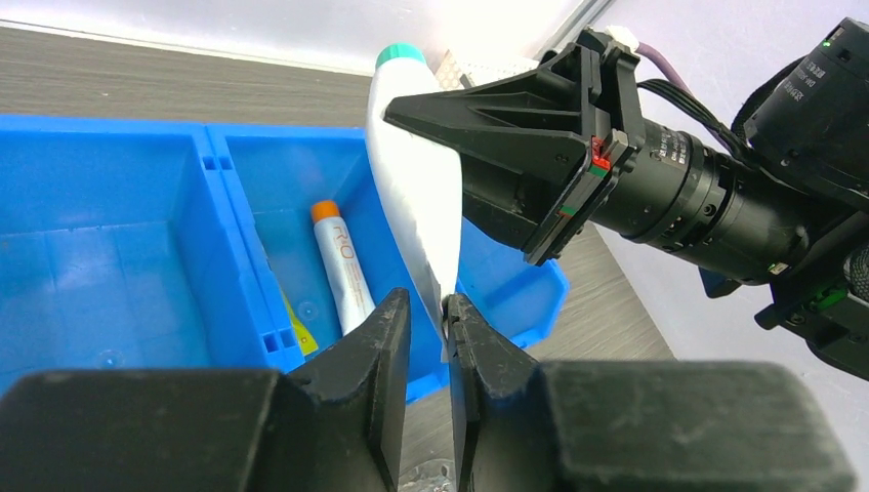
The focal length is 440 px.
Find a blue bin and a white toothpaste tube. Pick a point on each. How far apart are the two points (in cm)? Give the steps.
Blue bin: at (291, 168), depth ≈ 39.1 cm
White toothpaste tube: at (352, 294), depth ≈ 41.3 cm
Offset across the image ≈ 12.4 cm
Depth offset = 41.3 - 39.1 = 2.2 cm
Distance = √(offset across the image² + depth offset²) = √(12.4² + 2.2²) = 12.6 cm
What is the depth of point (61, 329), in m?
0.30
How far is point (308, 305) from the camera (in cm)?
41.2
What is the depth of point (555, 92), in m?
0.21
